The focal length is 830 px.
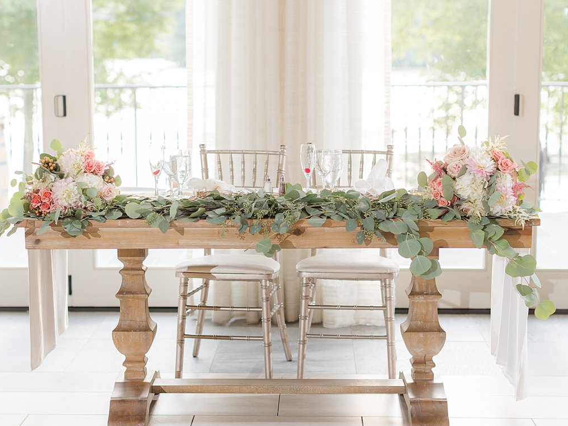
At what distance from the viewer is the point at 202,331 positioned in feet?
12.1

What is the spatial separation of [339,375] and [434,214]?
99 centimetres

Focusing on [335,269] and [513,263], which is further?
[335,269]

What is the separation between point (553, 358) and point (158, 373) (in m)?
1.66

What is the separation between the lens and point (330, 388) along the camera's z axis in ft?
9.06

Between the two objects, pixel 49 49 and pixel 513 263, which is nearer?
pixel 513 263

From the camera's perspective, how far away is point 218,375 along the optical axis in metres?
3.17

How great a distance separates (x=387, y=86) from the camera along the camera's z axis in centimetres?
390

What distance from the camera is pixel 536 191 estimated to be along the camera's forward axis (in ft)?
13.7

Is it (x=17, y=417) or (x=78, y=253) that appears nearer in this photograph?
(x=17, y=417)

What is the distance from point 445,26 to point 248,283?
1.57 m

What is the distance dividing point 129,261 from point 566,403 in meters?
1.60

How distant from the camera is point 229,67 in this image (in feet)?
12.7

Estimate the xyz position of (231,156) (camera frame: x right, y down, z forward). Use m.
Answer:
(-0.22, -0.24, 3.49)

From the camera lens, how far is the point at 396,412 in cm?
281

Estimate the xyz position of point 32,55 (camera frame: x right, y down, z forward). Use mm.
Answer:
(-1243, -778, 4072)

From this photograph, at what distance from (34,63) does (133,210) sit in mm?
1905

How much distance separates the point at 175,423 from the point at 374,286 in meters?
1.51

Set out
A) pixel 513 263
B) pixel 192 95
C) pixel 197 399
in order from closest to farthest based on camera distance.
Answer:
pixel 513 263 → pixel 197 399 → pixel 192 95

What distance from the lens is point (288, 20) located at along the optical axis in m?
3.88

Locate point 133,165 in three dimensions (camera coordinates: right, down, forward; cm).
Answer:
(-78, -24, 424)

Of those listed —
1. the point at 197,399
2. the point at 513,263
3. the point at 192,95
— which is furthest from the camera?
the point at 192,95

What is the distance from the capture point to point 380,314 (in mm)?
3972
